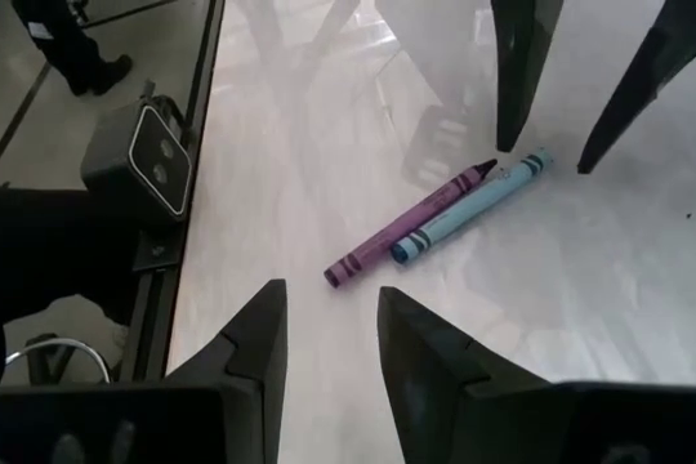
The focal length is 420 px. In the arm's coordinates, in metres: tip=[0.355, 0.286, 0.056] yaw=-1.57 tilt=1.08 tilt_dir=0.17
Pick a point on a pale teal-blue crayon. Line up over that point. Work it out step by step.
Pale teal-blue crayon: pixel (518, 175)
Going straight down, the gripper lands at: (367, 382)
Gap right in the image ≈ 0.075 m
Gap up in the image ≈ 0.080 m
Image right, in the arm's axes = (cos(yaw), sin(yaw)) = (cos(-1.57), sin(-1.57)) = (0.001, -1.000)
Image up, in the arm's axes = (-sin(yaw), cos(yaw)) = (1.000, 0.001)
Move = gap right × image right + gap up × image up = 0.075 × (0.001, -1.000) + 0.080 × (1.000, 0.001) = (0.080, -0.075) m
New position = tip + move = (0.355, 0.286) + (0.080, -0.075) = (0.435, 0.211) m
Length of the move = √(0.080² + (-0.075)²) = 0.110 m
Lined up already (within 0.02 m)? 0.110 ≥ 0.02, so no
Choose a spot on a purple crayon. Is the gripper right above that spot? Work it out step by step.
Purple crayon: pixel (373, 250)
Going straight down, the gripper lands at: (367, 382)
Gap right in the image ≈ 0.009 m
Gap up in the image ≈ 0.052 m
Image right, in the arm's axes = (cos(yaw), sin(yaw)) = (cos(-1.57), sin(-1.57)) = (0.001, -1.000)
Image up, in the arm's axes = (-sin(yaw), cos(yaw)) = (1.000, 0.001)
Move = gap right × image right + gap up × image up = 0.009 × (0.001, -1.000) + 0.052 × (1.000, 0.001) = (0.052, -0.009) m
New position = tip + move = (0.355, 0.286) + (0.052, -0.009) = (0.407, 0.277) m
Length of the move = √(0.052² + (-0.009)²) = 0.053 m
Lined up (within 0.02 m)? 0.053 ≥ 0.02, so no
